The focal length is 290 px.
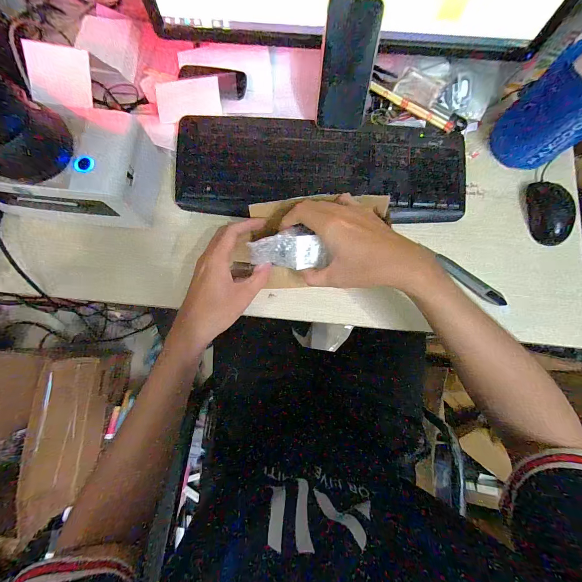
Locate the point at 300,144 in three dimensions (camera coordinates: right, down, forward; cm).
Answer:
(1.5, -23.1, 45.1)

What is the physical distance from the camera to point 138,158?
1.244 feet

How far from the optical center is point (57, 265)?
16.85 inches

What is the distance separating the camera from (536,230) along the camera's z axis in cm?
46.4

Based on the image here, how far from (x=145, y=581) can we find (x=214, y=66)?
667 millimetres

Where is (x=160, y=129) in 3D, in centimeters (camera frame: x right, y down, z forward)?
(-21.1, -26.2, 46.3)

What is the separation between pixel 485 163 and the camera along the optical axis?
491 mm

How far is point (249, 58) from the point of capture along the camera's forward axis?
1.511ft

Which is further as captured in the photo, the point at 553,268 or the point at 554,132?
the point at 553,268

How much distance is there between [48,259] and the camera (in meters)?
0.43

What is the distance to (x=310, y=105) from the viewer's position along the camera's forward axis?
1.533ft

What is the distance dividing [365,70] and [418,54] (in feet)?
0.43

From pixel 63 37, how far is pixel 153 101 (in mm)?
236

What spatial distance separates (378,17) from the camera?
0.36 m

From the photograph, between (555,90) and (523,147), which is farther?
(523,147)

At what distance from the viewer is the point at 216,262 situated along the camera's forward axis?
336 mm

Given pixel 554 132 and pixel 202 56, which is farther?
pixel 202 56

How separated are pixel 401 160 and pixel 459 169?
9.4cm

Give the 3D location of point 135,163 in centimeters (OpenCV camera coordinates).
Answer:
(-20.4, -16.7, 37.4)

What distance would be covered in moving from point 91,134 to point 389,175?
1.342ft

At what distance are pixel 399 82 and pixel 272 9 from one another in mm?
209
